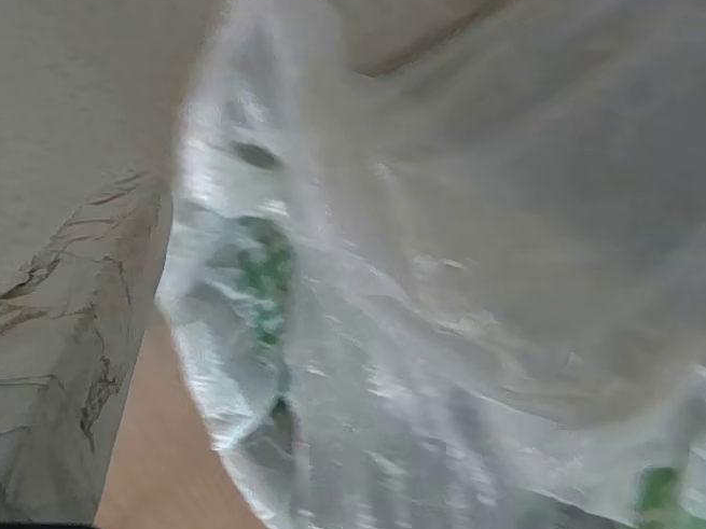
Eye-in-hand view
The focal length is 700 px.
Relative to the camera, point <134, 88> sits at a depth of 49.6 centimetres.
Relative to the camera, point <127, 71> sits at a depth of 49.5 centimetres.
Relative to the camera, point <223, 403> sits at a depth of 25.4 centimetres.
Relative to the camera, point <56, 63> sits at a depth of 46.8 centimetres.
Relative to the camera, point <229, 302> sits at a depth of 23.9 centimetres.
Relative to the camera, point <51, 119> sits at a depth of 45.7 centimetres.
